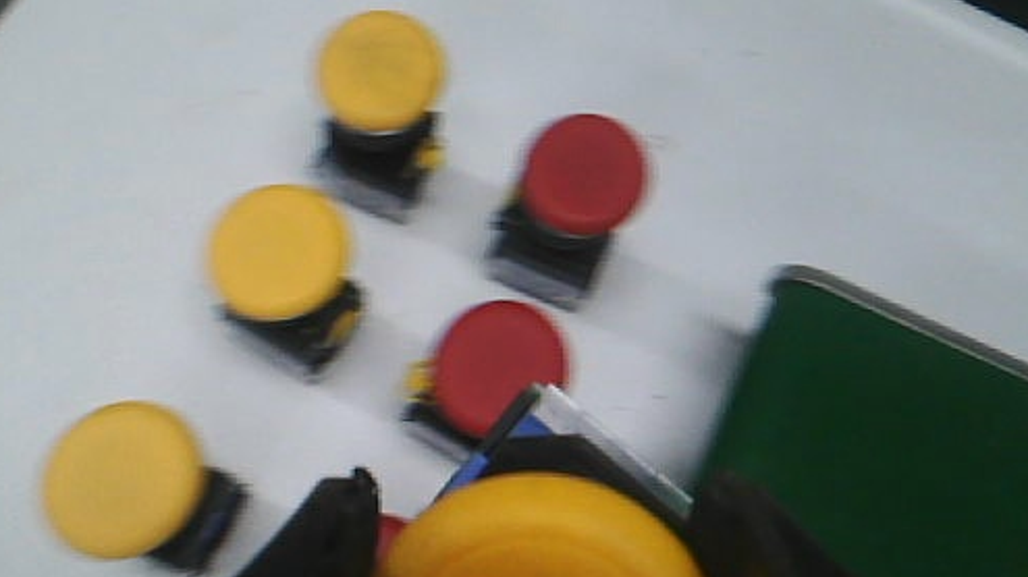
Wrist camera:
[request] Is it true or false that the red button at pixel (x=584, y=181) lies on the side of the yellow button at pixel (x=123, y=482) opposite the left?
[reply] True
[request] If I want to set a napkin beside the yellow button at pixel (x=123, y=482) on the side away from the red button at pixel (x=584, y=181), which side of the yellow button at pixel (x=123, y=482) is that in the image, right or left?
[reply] Left
